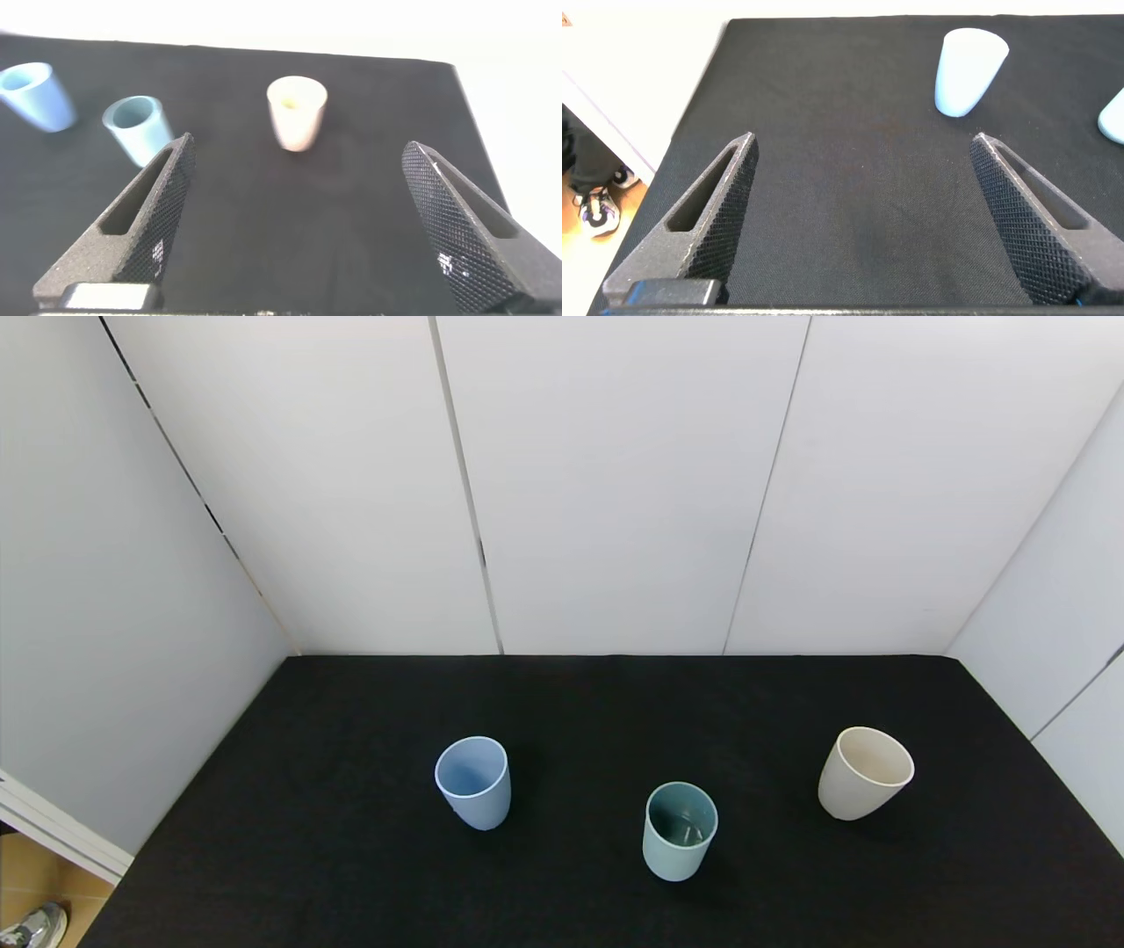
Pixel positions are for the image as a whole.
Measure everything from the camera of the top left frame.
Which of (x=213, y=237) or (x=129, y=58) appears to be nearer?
(x=213, y=237)

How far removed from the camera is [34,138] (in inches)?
20.57

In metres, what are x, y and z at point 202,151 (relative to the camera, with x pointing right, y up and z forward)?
(-0.130, 0.017, 0.484)

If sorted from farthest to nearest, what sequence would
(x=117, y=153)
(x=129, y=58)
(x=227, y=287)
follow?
1. (x=129, y=58)
2. (x=117, y=153)
3. (x=227, y=287)

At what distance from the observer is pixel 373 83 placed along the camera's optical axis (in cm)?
59.7

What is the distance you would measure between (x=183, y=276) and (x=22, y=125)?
472mm

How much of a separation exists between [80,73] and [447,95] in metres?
0.80

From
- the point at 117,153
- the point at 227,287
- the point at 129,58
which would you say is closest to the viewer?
the point at 227,287

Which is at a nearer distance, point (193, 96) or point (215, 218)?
point (215, 218)

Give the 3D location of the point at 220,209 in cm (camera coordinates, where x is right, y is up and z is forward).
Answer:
(-8.5, -7.0, 41.2)

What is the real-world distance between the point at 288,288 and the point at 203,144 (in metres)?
0.28

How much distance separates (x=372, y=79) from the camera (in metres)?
0.61

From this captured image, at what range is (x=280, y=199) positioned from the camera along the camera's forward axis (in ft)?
1.38

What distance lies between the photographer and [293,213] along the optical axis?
40.3 centimetres

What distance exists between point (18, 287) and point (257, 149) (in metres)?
0.37

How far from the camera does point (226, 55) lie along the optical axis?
0.66 meters

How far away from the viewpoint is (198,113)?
54.3cm

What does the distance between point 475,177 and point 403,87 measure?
0.24 meters

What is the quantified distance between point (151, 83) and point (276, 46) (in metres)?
0.30

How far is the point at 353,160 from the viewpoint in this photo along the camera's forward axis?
46.2 cm

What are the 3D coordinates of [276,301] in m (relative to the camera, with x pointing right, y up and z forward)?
(-0.003, -0.162, 0.328)

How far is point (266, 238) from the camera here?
38.1 cm

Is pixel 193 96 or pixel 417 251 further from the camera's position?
pixel 193 96
